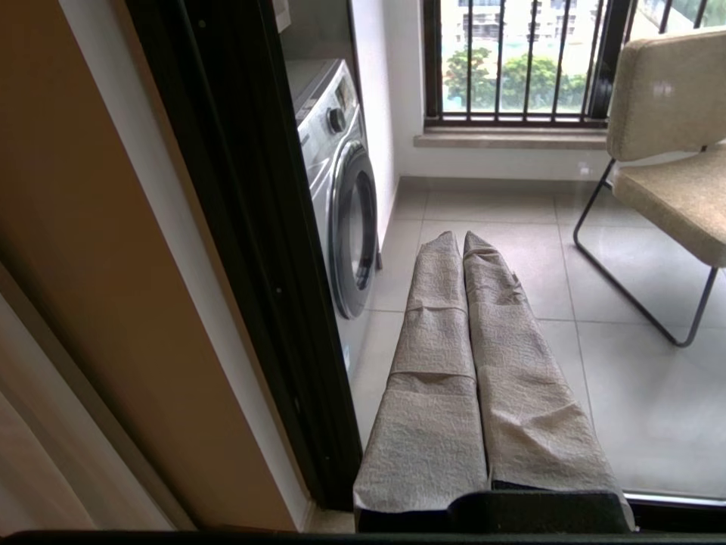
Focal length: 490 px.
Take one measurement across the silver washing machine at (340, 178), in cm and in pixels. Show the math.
True size ~ 79.0 cm
Opposite edges: (318, 60), (368, 322)
Size in the image = sqrt((368 - 318)**2 + (322 - 60)**2) = 267 px
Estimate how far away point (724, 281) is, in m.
1.774
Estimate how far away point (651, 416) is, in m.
1.389
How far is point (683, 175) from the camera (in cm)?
160.7
